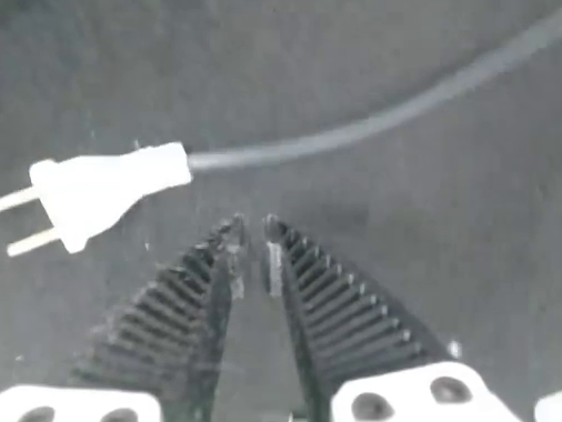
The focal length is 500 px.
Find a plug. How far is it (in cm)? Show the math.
Position in the image: (98, 193)
Edge pixels: (71, 157), (113, 225)
Size in pixels = √((113 − 71)² + (225 − 157)²) = 80 px
Actual size ≈ 2.3 cm
Distance from the camera = focal length × actual size ÷ size in pixels = 500 × 2.3 ÷ 80 = 14.4 cm
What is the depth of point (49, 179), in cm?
14.0
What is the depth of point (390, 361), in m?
0.083
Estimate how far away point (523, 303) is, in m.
0.170
